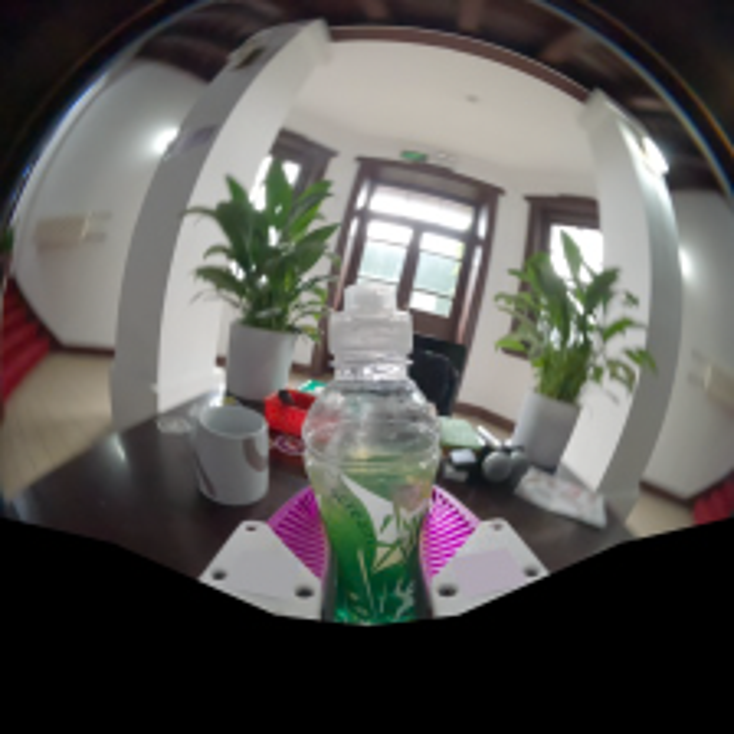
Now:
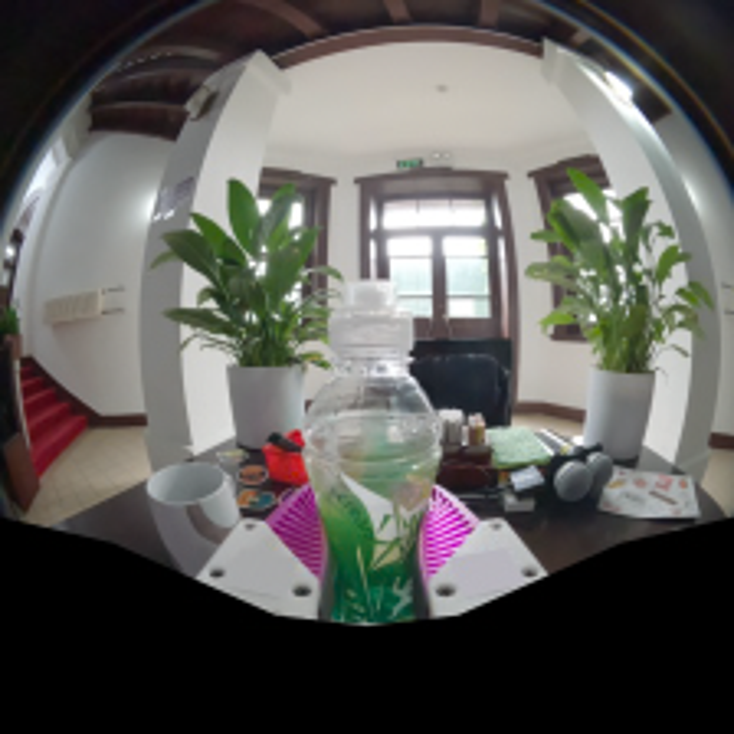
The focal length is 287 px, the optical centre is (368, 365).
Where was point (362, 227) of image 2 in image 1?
[349, 204]
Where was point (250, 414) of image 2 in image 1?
[247, 368]
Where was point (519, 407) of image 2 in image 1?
[460, 406]
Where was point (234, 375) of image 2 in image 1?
[236, 332]
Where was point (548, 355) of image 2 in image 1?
[493, 365]
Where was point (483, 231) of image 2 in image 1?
[464, 236]
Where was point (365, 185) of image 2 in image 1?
[364, 164]
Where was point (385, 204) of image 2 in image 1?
[377, 187]
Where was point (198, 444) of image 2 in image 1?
[164, 384]
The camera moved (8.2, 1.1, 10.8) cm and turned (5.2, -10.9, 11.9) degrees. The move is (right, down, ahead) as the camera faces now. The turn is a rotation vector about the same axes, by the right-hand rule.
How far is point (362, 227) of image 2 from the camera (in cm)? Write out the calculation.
Same point in image 1: (349, 204)
Lens distortion: too large to triangulate
Depth by eye ~ 333.8 cm
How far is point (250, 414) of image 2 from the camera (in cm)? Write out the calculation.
Same point in image 1: (247, 368)
Lens distortion: too large to triangulate
Depth by eye ~ 48.3 cm
